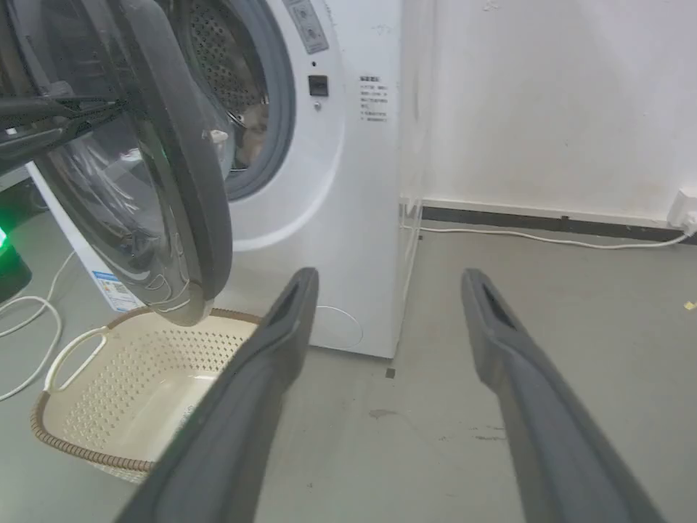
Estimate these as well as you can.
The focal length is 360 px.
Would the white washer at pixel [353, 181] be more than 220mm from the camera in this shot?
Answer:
Yes
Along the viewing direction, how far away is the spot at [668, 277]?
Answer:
~789mm
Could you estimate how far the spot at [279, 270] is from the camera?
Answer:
~579mm
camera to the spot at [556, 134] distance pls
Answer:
~814mm
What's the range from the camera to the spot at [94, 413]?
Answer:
~562mm
